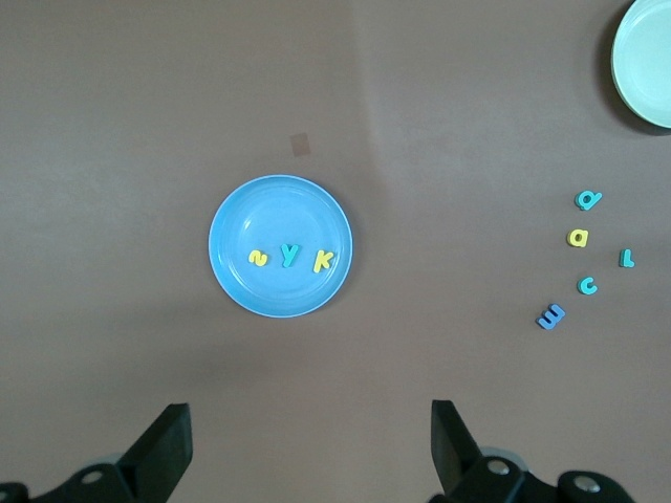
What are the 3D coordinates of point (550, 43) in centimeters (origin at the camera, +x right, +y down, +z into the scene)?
(29.3, -29.4, 55.6)

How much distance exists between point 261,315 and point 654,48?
0.658m

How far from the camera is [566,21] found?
55.4 centimetres

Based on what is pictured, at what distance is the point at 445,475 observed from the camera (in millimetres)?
131

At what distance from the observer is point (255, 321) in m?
0.596

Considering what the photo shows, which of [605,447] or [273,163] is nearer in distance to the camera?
[273,163]

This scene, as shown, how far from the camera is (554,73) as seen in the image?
561 millimetres

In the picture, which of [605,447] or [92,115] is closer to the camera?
[92,115]

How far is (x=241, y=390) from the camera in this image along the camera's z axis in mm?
607

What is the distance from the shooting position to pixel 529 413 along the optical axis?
61.1 centimetres

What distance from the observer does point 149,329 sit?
23.52 inches

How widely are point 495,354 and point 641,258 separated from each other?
0.253m

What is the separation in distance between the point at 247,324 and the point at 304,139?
278 millimetres

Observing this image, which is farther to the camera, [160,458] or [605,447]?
[605,447]

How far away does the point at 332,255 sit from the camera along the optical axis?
0.579 meters

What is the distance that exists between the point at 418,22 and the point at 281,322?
462 millimetres

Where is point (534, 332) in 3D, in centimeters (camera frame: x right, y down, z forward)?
(28.9, 11.4, 59.8)

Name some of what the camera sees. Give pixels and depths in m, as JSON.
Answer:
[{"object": "blue plate", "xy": [279, 293], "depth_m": 0.586}]
